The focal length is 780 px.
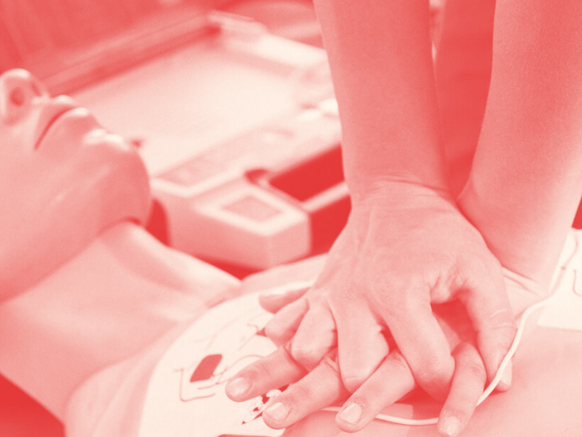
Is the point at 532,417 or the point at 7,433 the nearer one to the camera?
the point at 532,417

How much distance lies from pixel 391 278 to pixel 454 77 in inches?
14.7

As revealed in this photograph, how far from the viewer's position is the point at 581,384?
0.56 meters

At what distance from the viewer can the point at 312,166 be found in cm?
130

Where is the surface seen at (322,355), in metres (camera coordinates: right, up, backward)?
(0.02, -0.11, -0.60)

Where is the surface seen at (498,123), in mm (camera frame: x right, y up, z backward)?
(158, 72, -592)

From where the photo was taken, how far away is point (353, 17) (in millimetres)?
657

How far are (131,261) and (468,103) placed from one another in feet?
1.40

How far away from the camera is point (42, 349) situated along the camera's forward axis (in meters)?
0.86

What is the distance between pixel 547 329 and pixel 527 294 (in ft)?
0.10

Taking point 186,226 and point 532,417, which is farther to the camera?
point 186,226

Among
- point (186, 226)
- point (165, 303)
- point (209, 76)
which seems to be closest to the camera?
point (165, 303)

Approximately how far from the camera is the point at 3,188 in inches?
32.6

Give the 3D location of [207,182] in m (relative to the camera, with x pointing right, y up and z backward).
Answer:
(-0.14, 0.06, -1.26)

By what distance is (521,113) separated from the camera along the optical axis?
57 centimetres

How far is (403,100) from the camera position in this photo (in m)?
0.66

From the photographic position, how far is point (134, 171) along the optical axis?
3.02 feet

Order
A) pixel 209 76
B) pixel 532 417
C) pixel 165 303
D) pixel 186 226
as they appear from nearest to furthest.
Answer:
1. pixel 532 417
2. pixel 165 303
3. pixel 186 226
4. pixel 209 76

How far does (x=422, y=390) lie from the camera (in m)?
0.61

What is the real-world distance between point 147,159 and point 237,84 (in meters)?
0.30

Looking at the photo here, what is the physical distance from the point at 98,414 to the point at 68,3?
120 cm

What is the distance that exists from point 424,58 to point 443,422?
311 mm

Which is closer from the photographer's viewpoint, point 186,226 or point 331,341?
point 331,341
